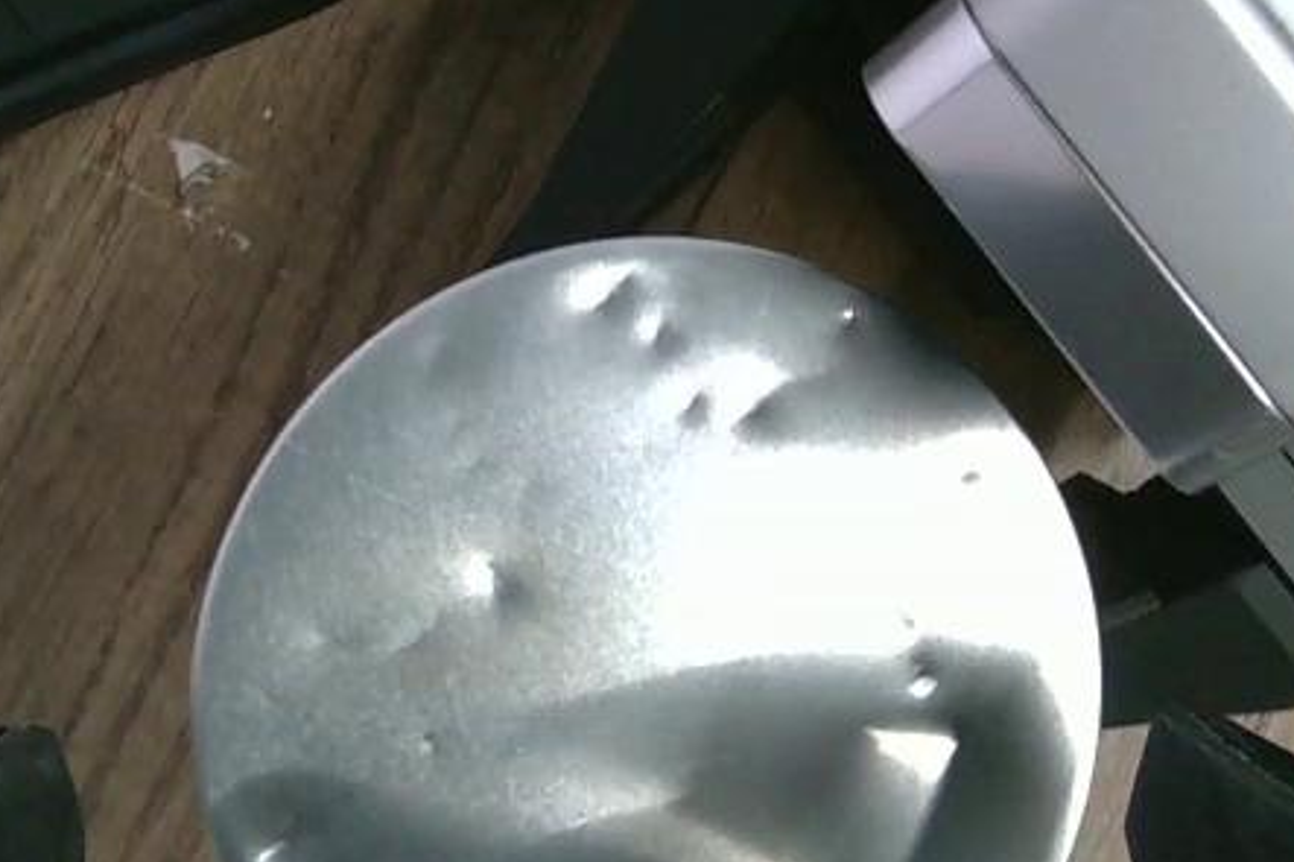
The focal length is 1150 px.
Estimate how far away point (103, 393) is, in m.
0.20
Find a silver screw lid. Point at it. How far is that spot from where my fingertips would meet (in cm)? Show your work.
Where the fingertips would meet: at (606, 789), depth ≈ 9.5 cm
Silver screw lid: at (644, 626), depth ≈ 10.0 cm
Ahead = object depth - fingertip depth = 10.0 - 9.5 = 0.5 cm
Right of the fingertips ≈ 0.3 cm
Down from the fingertips ≈ -1.3 cm
Straight-line distance = sqrt(ahead^2 + right^2 + down^2) = sqrt(0.5^2 + 0.3^2 + (-1.3)^2) = 1.4 cm
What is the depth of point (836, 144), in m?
0.21
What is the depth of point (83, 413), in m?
0.20
